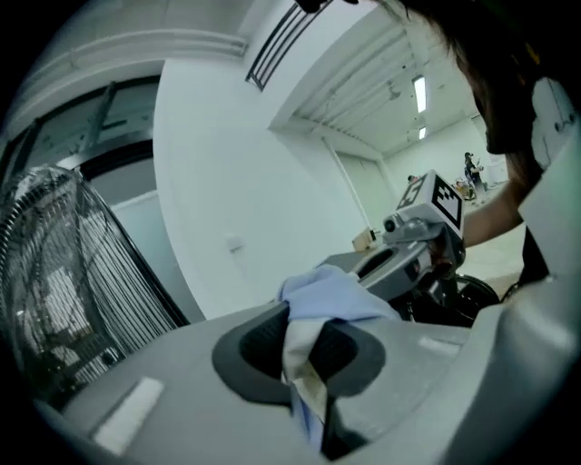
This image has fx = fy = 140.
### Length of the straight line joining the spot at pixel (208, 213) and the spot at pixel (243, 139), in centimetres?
83.2 centimetres

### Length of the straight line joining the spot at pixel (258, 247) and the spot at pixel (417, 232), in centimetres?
94.6 centimetres

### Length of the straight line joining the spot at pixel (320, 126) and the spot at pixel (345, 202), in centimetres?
135.4 centimetres

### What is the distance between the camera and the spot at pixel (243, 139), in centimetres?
111.8 centimetres

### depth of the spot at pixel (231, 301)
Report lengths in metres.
0.791 metres

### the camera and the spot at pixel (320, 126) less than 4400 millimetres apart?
yes

